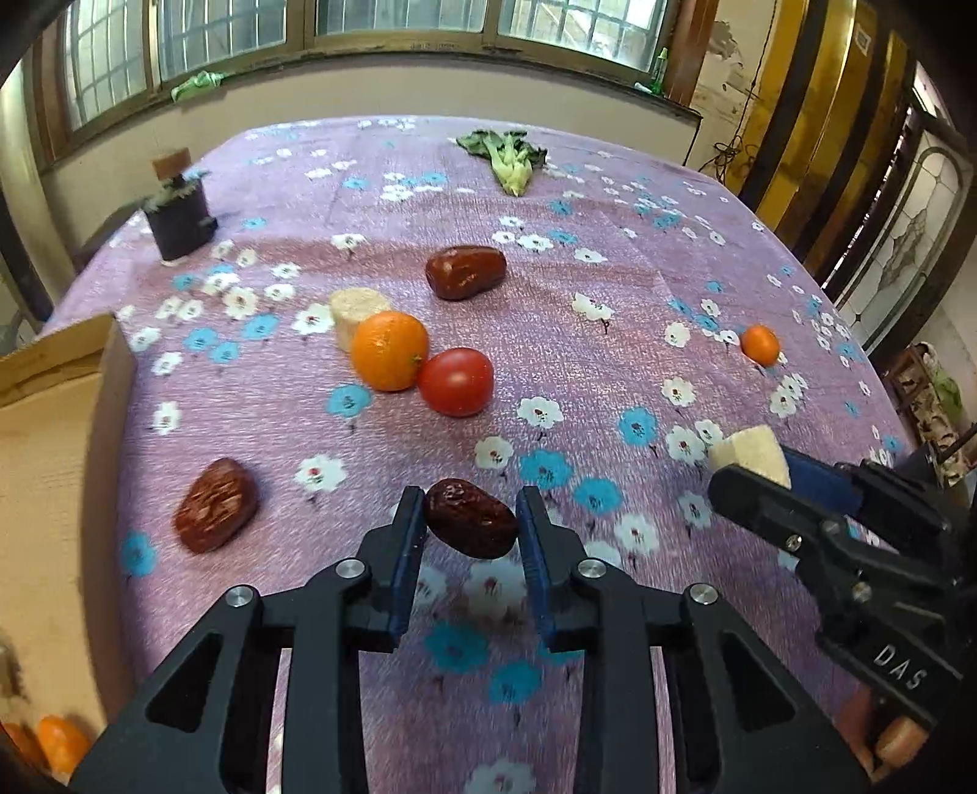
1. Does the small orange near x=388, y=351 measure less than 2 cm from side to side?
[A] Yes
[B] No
[B]
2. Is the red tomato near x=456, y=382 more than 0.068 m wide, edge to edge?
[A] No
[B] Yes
[A]
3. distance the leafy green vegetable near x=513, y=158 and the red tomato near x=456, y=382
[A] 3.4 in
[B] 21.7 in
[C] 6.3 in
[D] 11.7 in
[D]
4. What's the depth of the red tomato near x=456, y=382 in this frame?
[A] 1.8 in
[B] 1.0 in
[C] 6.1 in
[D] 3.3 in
[C]
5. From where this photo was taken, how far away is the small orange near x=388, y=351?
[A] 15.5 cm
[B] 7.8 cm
[A]
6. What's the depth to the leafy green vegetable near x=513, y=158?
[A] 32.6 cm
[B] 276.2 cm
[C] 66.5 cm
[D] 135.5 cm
[A]
